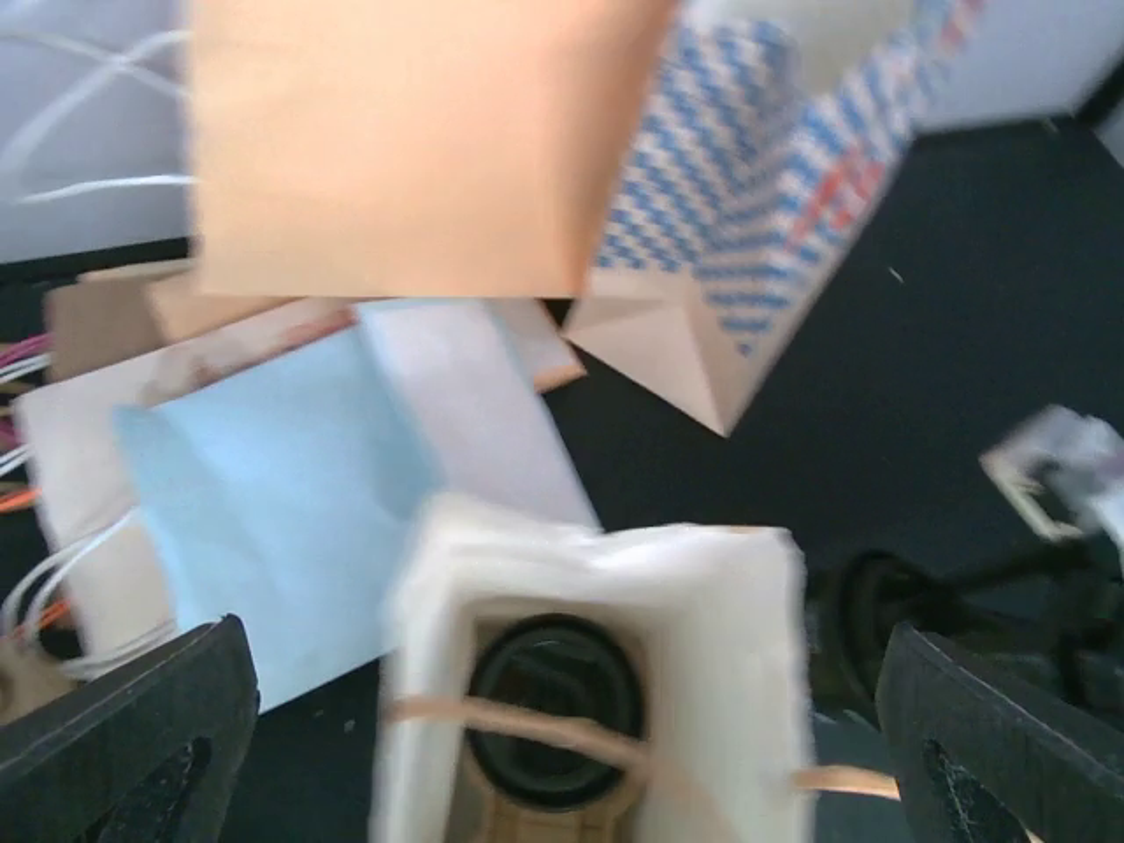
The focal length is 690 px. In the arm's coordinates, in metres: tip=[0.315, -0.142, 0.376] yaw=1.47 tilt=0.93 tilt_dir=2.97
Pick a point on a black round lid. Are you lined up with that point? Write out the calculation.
Black round lid: pixel (555, 666)
Going straight down, the gripper lands at: (524, 746)
Offset right in the picture ≈ 0.014 m
Offset up in the picture ≈ 0.036 m
Picture right, in the arm's axes = (cos(yaw), sin(yaw)) = (cos(1.47), sin(1.47)) = (0.101, 0.995)
Picture up, in the arm's axes = (-sin(yaw), cos(yaw)) = (-0.995, 0.101)
Move = offset right × picture right + offset up × picture up = 0.014 × (0.101, 0.995) + 0.036 × (-0.995, 0.101) = (-0.034, 0.018) m
New position = tip + move = (0.315, -0.142) + (-0.034, 0.018) = (0.281, -0.124) m
Length of the move = √((-0.034)² + 0.018²) = 0.038 m
Lined up (within 0.02 m)? 0.038 ≥ 0.02, so no
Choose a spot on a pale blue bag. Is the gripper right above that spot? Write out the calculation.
Pale blue bag: pixel (283, 478)
Going straight down, the gripper lands at: (524, 746)
Offset right in the picture ≈ -0.157 m
Offset up in the picture ≈ 0.157 m
Picture right, in the arm's axes = (cos(yaw), sin(yaw)) = (cos(1.47), sin(1.47)) = (0.101, 0.995)
Picture up, in the arm's axes = (-sin(yaw), cos(yaw)) = (-0.995, 0.101)
Move = offset right × picture right + offset up × picture up = -0.157 × (0.101, 0.995) + 0.157 × (-0.995, 0.101) = (-0.172, -0.140) m
New position = tip + move = (0.315, -0.142) + (-0.172, -0.140) = (0.143, -0.282) m
Length of the move = √((-0.172)² + (-0.140)²) = 0.222 m
Lined up (within 0.02 m)? 0.222 ≥ 0.02, so no
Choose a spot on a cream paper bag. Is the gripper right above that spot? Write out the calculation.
Cream paper bag: pixel (431, 148)
Going straight down, the gripper lands at: (524, 746)
Offset right in the picture ≈ -0.066 m
Offset up in the picture ≈ 0.314 m
Picture right, in the arm's axes = (cos(yaw), sin(yaw)) = (cos(1.47), sin(1.47)) = (0.101, 0.995)
Picture up, in the arm's axes = (-sin(yaw), cos(yaw)) = (-0.995, 0.101)
Move = offset right × picture right + offset up × picture up = -0.066 × (0.101, 0.995) + 0.314 × (-0.995, 0.101) = (-0.319, -0.034) m
New position = tip + move = (0.315, -0.142) + (-0.319, -0.034) = (-0.004, -0.176) m
Length of the move = √((-0.319)² + (-0.034)²) = 0.321 m
Lined up (within 0.02 m)? 0.321 ≥ 0.02, so no
